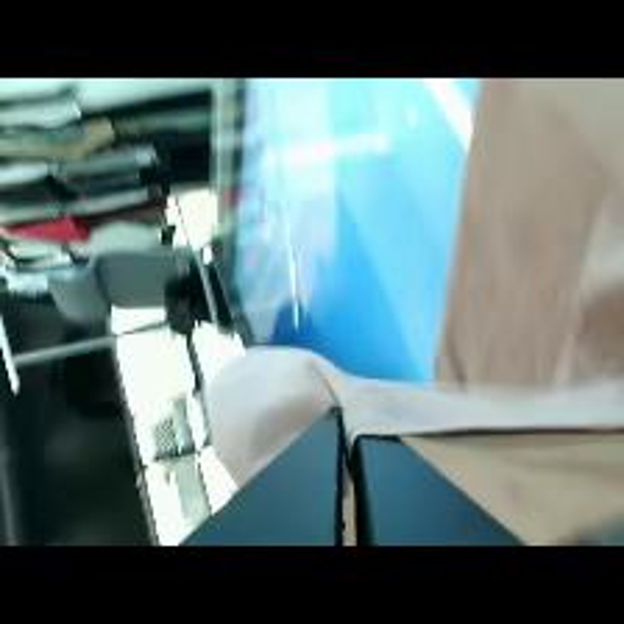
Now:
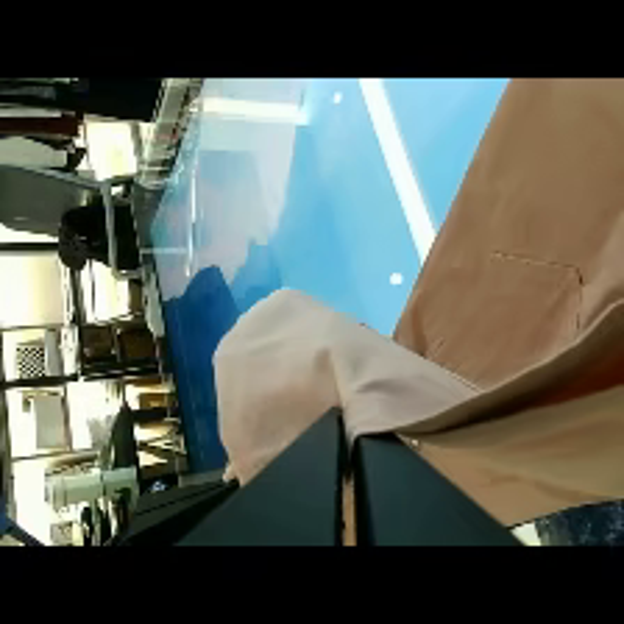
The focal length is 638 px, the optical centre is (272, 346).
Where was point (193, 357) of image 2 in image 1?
hidden
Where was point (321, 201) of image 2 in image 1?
[367, 190]
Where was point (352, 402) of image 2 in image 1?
moved
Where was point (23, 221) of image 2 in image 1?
[132, 303]
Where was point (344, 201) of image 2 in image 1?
[387, 182]
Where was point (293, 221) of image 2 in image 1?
[346, 220]
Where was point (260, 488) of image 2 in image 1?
on the gripper
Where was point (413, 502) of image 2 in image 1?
on the gripper
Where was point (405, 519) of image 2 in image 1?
on the gripper
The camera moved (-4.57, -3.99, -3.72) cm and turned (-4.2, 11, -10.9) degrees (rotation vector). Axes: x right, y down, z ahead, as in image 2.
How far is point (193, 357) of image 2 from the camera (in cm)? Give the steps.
Match in image 1: hidden, so can't triangulate
Depth by eye ≈ 101.5 cm
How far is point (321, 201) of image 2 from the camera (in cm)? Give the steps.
Match in image 1: (367, 190)
Lens distortion: small
With the camera's turn undone = (367, 190) rotated by (4.2, -11, 10.9) degrees = (277, 152)
Shift in y = 152 - 201 = -49 px
Pixels from centre = 152 - 346 = -194 px
Depth = (focal length * move down - pixels from centre * move ahead) / shift = (638 * (-3.99) - (-194) * (-3.72)) / (-49) = (-2545.62 - 721.68) / (-49) = -3267.3 / (-49) = 66.7 cm
